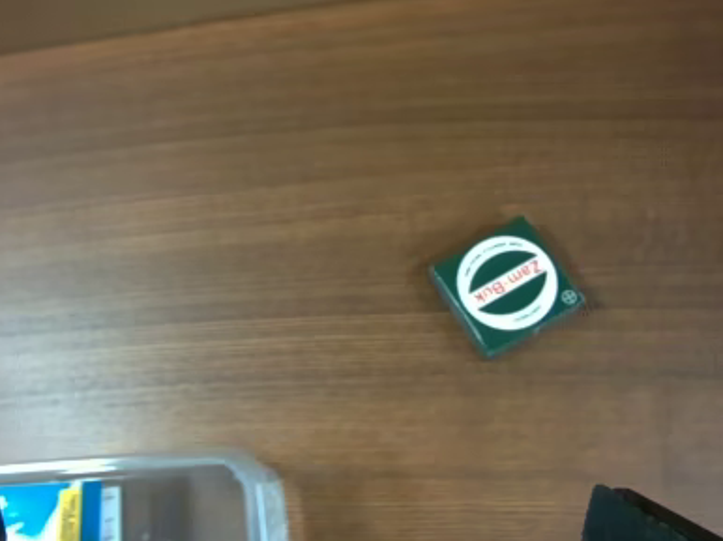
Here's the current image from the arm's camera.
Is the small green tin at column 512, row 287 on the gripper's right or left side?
Right.
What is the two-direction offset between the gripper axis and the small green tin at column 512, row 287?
11.7 centimetres right; 7.5 centimetres down.
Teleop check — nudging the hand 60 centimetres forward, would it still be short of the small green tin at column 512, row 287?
No
